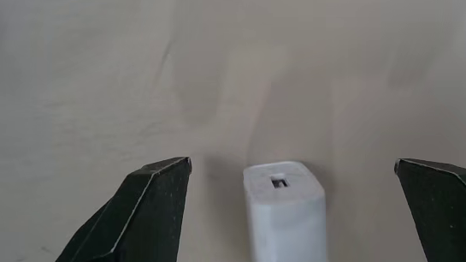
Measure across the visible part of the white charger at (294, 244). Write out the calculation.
Real size ≈ 2.1 cm
Edges: (252, 250), (325, 240)
Size in pixels = √((325 - 252)² + (250 - 240)²) = 74 px
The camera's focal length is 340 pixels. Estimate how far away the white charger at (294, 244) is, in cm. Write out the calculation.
Distance = focal length · real size / size in pixels = 340 · 2.1 / 74 = 9.6 cm
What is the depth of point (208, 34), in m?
0.109
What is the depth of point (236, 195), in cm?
12.2
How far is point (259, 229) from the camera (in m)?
0.091
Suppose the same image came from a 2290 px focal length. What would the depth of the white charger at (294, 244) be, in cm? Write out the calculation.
Distance = focal length · real size / size in pixels = 2290 · 2.1 / 74 = 65.0 cm
